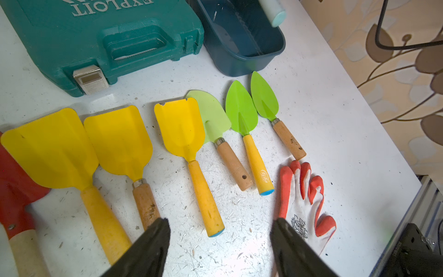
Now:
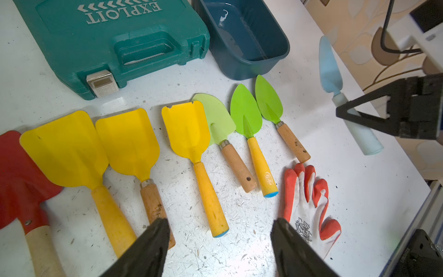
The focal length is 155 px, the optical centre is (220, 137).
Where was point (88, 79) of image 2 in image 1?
[75, 75]
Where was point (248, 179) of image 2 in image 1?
[244, 177]
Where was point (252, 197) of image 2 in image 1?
[248, 196]
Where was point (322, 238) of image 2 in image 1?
[317, 235]
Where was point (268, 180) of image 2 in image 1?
[264, 178]
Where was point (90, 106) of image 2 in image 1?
[79, 104]
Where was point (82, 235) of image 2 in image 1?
[72, 238]
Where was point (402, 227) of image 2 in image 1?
[394, 221]
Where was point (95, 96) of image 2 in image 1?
[84, 93]
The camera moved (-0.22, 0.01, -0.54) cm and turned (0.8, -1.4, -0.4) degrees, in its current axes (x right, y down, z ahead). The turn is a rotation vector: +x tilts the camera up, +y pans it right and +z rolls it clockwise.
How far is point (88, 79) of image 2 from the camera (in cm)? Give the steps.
In image 1: (75, 75)
Lens distortion: small
Without the rotation = (75, 75) rotated by (-0.8, 1.4, 0.4) degrees = (83, 78)
Parallax in x = 83 - 88 = -5 px, too small to triangulate
Estimated depth ≈ 20.7 cm
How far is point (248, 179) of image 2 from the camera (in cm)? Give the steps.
In image 1: (244, 177)
Lens distortion: small
Without the rotation = (244, 177) rotated by (-0.8, 1.4, 0.4) degrees = (248, 180)
Parallax in y = 180 - 179 = 1 px, too small to triangulate
Estimated depth ≈ 25.1 cm
